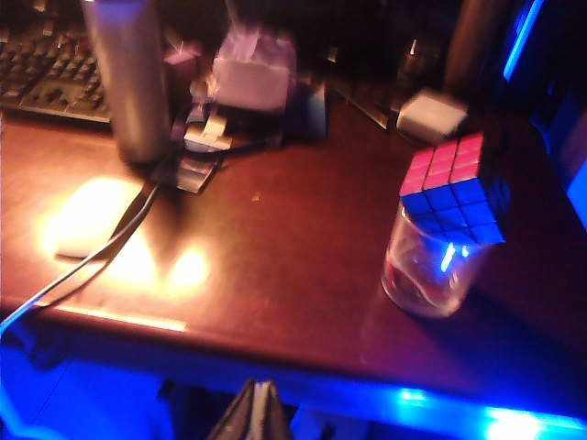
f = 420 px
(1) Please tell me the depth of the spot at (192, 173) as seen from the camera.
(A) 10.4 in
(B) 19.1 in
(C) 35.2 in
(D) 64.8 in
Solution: (B)
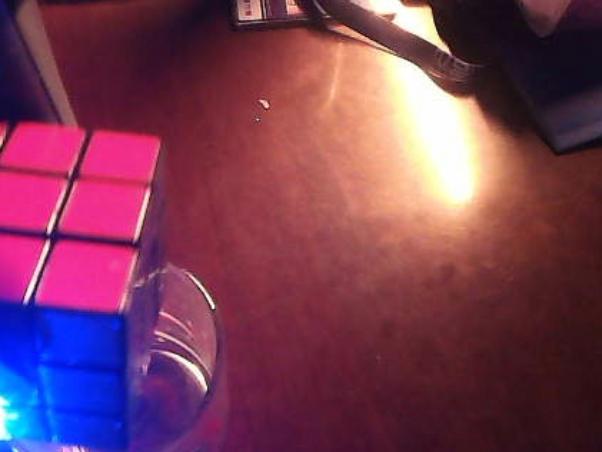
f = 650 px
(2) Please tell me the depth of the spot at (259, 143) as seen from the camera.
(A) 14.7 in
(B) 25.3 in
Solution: (A)
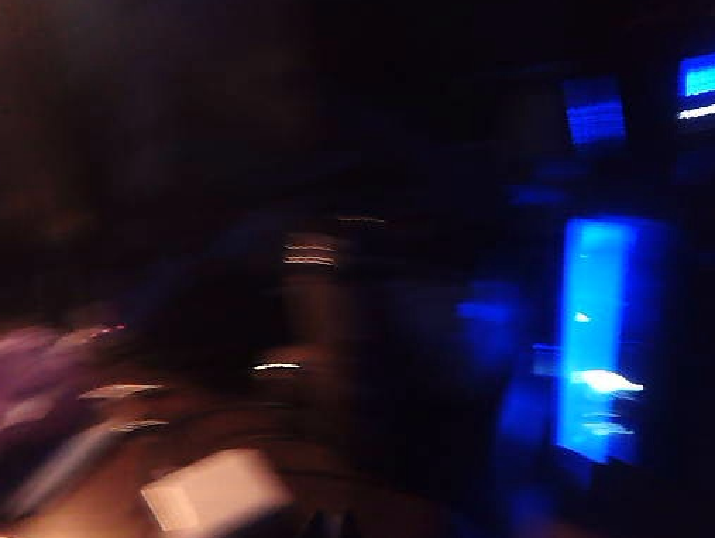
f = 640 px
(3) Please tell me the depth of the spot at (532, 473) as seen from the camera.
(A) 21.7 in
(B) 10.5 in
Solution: (A)
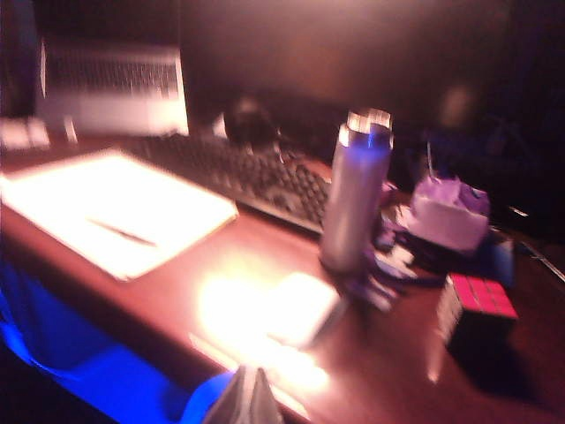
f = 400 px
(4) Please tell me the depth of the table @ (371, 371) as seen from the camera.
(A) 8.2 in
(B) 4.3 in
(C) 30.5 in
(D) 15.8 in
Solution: (D)
